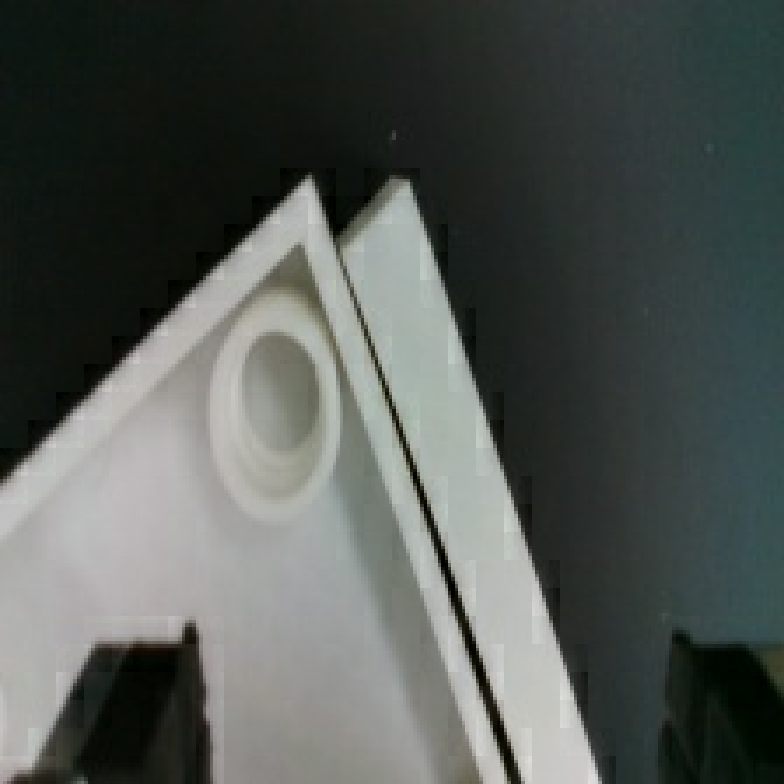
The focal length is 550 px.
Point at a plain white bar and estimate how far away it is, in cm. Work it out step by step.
Location: (439, 456)
Edge pixels: (427, 503), (506, 477)
Size in pixels = √((506 - 427)² + (503 - 477)²) = 83 px
Real size ≈ 2.3 cm
Depth = focal length · real size / size in pixels = 550 · 2.3 / 83 = 15.2 cm
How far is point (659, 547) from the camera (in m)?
0.198
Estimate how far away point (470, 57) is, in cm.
16.7
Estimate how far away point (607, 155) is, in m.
0.177
